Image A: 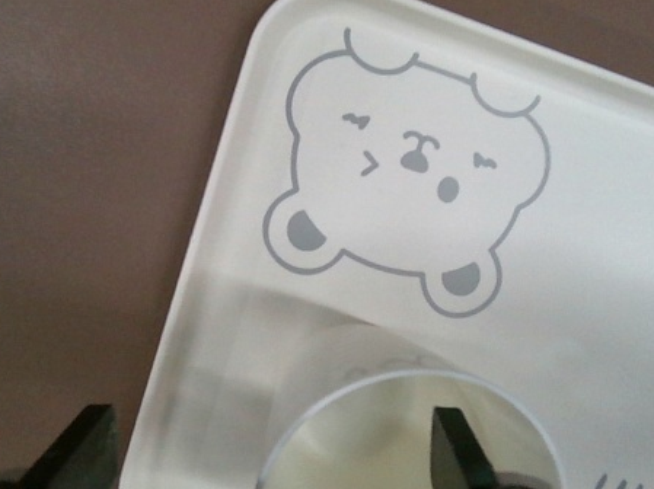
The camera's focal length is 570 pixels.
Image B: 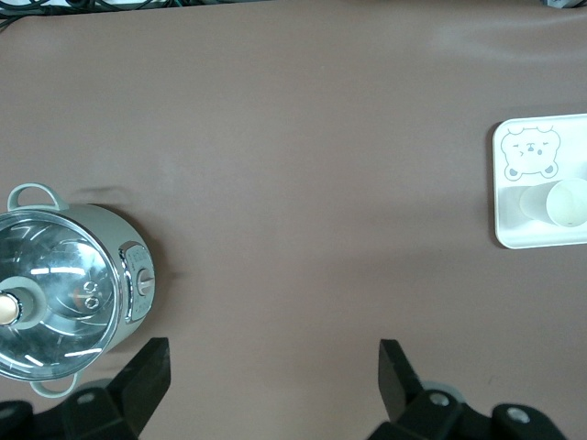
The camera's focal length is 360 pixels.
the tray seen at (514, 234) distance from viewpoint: 0.62 metres
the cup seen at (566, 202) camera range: 0.54 metres
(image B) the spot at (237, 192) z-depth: 0.61 metres
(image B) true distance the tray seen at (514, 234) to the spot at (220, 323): 0.54 metres
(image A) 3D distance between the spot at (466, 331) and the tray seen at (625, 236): 0.07 metres
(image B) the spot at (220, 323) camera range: 0.63 metres
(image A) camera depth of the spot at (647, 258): 0.23 metres
